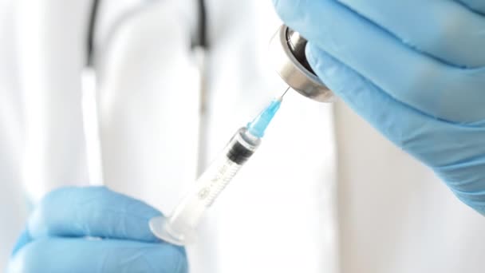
What's the camera's distance to the vial metal cap @ 297,65? In inches, please.
10.9 inches
What is the depth value of the syringe @ 214,180? In inches, please.
12.3 inches
How far do you reckon the vial metal cap @ 297,65 is from the syringe @ 214,180? In inches, please.
2.3 inches
I want to know how far point 336,183 is from the camera. In inches, please.
13.0 inches
What is the direct line distance between point 167,130 and point 103,214? In inches, please.
1.7 inches
In this image, is point 103,214 over 20 inches away from the camera? (yes/no)
No
